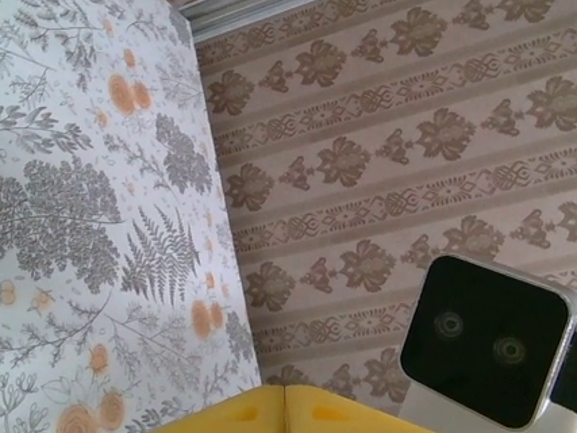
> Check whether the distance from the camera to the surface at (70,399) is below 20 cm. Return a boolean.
false
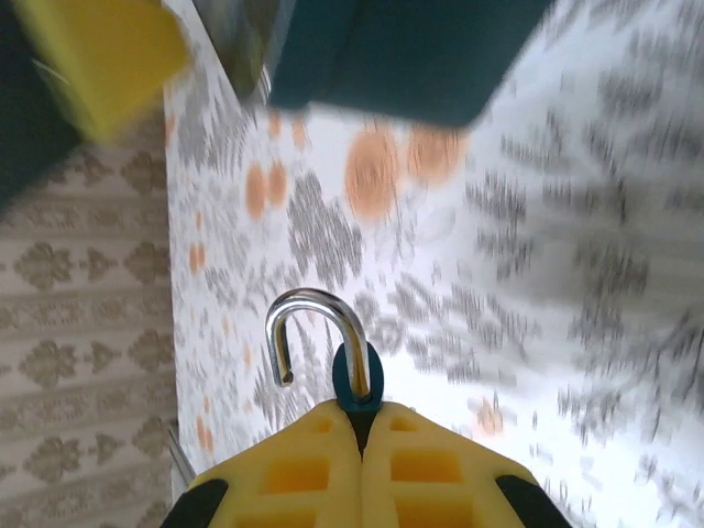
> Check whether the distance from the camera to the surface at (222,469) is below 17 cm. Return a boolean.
true
